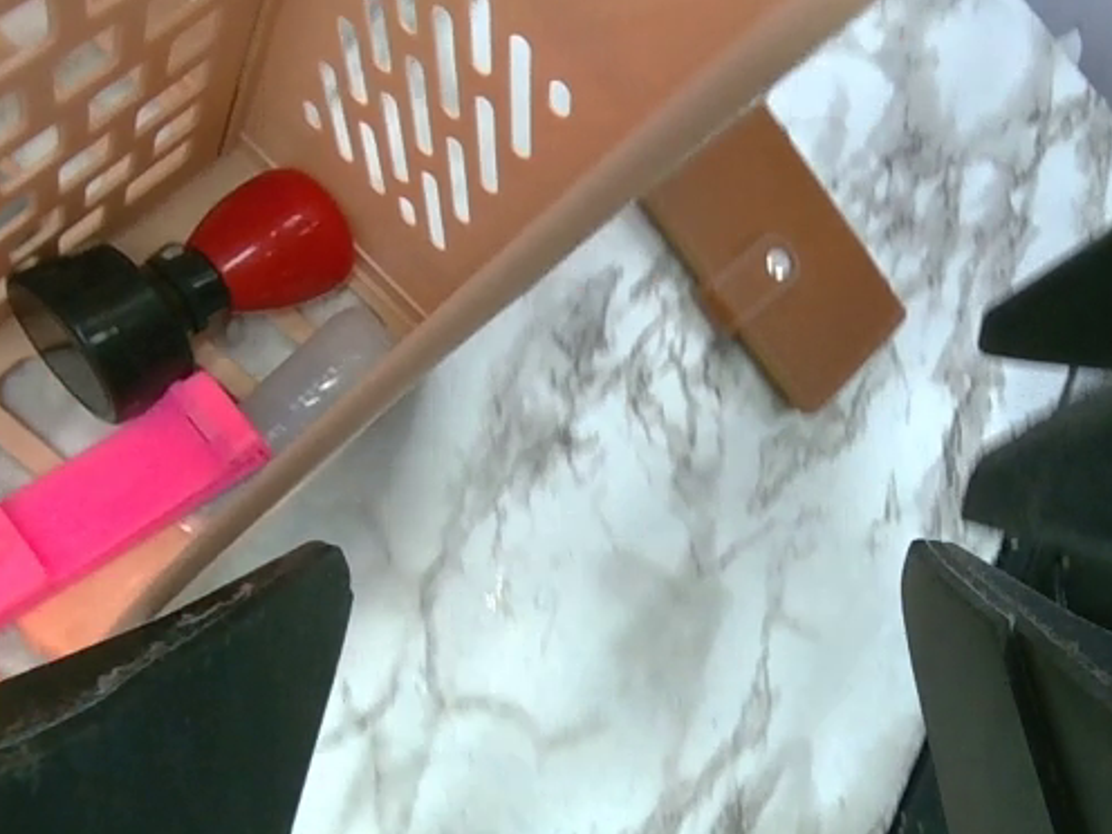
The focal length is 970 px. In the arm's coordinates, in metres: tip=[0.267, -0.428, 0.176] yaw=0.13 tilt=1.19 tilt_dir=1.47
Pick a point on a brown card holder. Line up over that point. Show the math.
Brown card holder: at (794, 290)
Going straight down, the gripper lands at: (375, 629)
Gap right in the picture ≈ 0.138 m
Gap up in the picture ≈ 0.125 m
Picture right, in the arm's axes = (cos(yaw), sin(yaw)) = (cos(0.13), sin(0.13)) = (0.992, 0.130)
Picture up, in the arm's axes = (-sin(yaw), cos(yaw)) = (-0.130, 0.992)
Move = gap right * picture right + gap up * picture up = 0.138 * (0.992, 0.130) + 0.125 * (-0.130, 0.992) = (0.121, 0.142) m
New position = tip + move = (0.267, -0.428) + (0.121, 0.142) = (0.388, -0.286) m
Length of the move = sqrt(0.121^2 + 0.142^2) = 0.187 m
Lined up before the move (within 0.02 m)? 0.187 >= 0.02, so no
